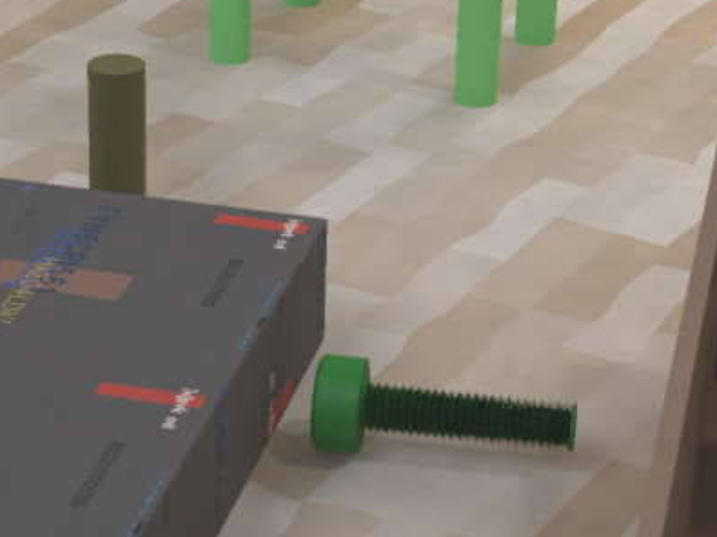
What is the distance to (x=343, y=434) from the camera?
3.126 ft

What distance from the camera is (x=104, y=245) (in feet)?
3.286

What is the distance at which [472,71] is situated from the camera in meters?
1.293

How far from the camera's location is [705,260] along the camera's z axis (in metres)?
0.862

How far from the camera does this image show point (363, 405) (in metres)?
0.958

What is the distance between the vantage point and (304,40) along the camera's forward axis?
4.541ft
